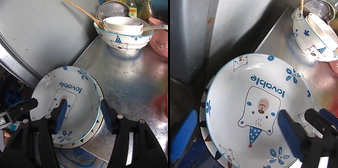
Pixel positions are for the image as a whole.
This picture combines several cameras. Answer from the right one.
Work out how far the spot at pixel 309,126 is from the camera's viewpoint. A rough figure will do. 20 cm or so.
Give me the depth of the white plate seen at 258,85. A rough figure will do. Its depth is about 20 cm.
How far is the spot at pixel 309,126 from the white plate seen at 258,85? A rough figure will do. Roughly 12 cm.
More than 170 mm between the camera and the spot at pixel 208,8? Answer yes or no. no
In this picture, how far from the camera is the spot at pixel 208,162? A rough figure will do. It's roughly 15 cm from the lens.
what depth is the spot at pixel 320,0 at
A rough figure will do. Approximately 24 cm.
